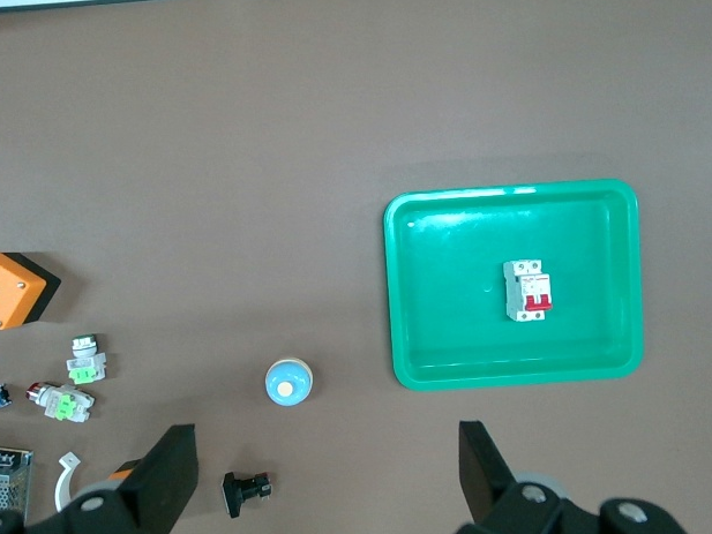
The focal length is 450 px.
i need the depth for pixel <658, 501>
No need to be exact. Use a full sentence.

Pixel <658, 501> has a depth from the camera of 63 centimeters.

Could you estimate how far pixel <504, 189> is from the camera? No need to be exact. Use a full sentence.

Pixel <504, 189> is at a depth of 58 centimeters.

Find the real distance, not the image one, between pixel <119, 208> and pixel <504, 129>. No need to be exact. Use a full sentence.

The estimated distance from pixel <504, 129> to pixel <119, 208> is 54 centimeters.

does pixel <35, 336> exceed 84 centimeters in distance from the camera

No.

